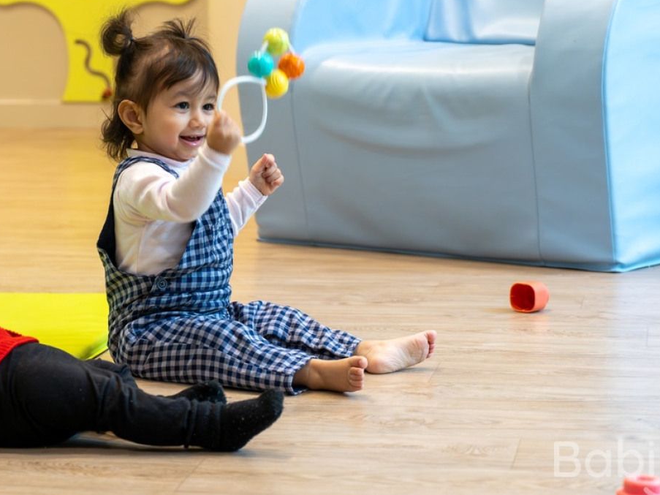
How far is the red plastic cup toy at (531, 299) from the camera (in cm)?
375.2
